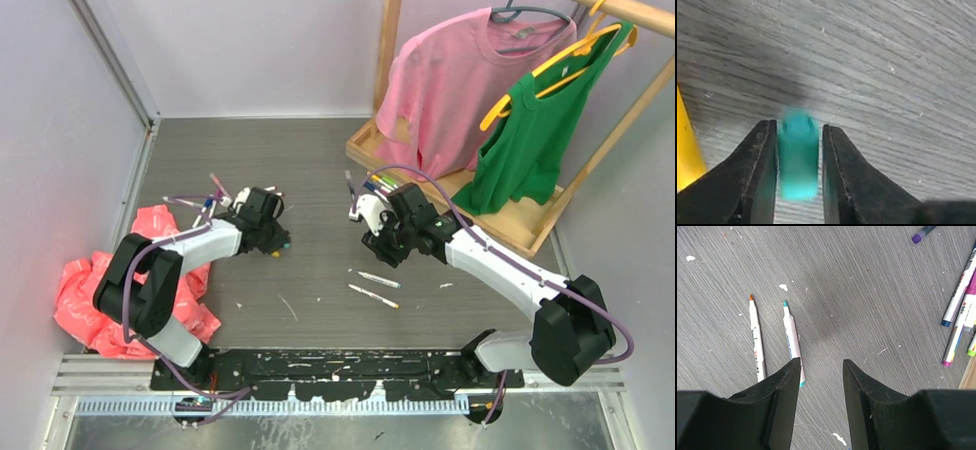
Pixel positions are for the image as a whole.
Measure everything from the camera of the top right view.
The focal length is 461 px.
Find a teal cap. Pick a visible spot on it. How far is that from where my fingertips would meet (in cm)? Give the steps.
Where the fingertips would meet: at (797, 132), depth ≈ 14.9 cm
Teal cap: at (799, 158), depth ≈ 14.1 cm
Ahead = object depth - fingertip depth = 14.1 - 14.9 = -0.8 cm
Right of the fingertips ≈ 0.1 cm
Down from the fingertips ≈ 0.7 cm
Distance = √(ahead² + right² + down²) = √((-0.8)² + 0.1² + 0.7²) = 1.1 cm
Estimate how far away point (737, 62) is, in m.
0.144
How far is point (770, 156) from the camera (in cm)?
13.1
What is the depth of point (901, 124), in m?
0.187
